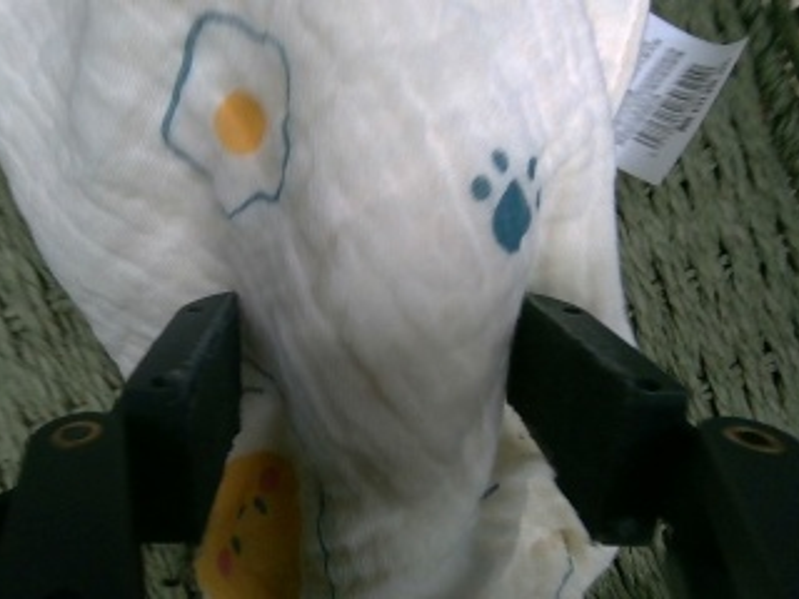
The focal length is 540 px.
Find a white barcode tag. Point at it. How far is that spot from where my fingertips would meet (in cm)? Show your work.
Where the fingertips would meet: at (375, 335), depth ~ 11.4 cm
White barcode tag: at (685, 68), depth ~ 12.7 cm
Forward = object depth - fingertip depth = 12.7 - 11.4 = 1.3 cm
Right of the fingertips ~ 7.5 cm
Down from the fingertips ~ -6.2 cm
Distance = sqrt(forward**2 + right**2 + down**2) = sqrt(1.3**2 + 7.5**2 + (-6.2)**2) = 9.8 cm
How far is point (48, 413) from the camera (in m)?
0.122
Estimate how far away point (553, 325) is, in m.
0.082
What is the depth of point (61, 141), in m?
0.094
